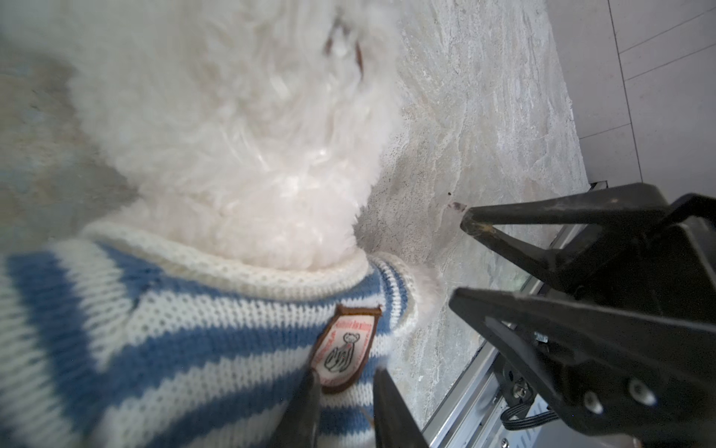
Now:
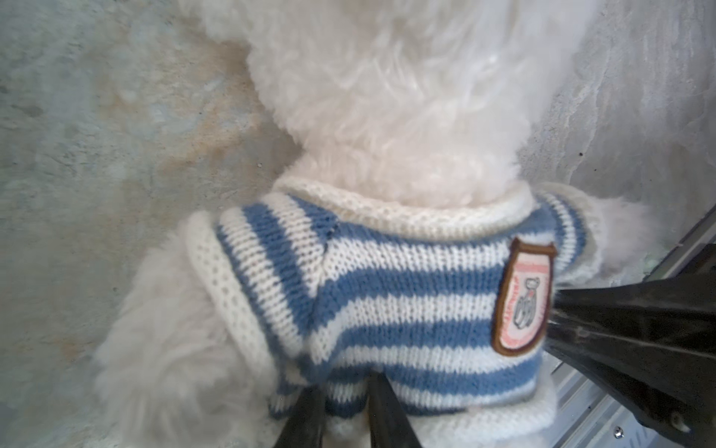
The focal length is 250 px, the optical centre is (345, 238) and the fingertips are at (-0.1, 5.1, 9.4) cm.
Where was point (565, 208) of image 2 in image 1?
[392, 272]
